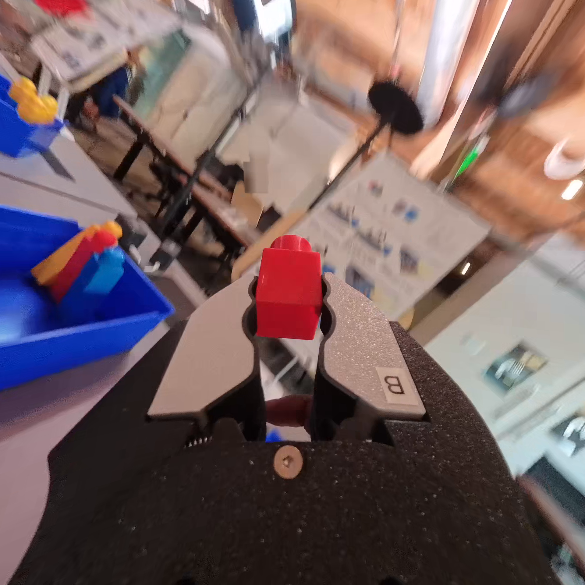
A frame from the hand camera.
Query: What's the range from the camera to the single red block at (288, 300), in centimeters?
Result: Estimated at 11.4 centimeters.
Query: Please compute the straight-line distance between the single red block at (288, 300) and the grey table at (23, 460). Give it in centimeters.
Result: My estimate is 32.0 centimeters.
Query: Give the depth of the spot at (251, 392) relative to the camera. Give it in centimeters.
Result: About 7.2 centimeters from the camera.
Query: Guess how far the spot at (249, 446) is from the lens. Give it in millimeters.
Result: Close to 52 millimeters.
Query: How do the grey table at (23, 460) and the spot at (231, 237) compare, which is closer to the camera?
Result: Pretty sure it's the grey table at (23, 460).
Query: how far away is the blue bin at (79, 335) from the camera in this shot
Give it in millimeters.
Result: Approximately 264 millimeters.
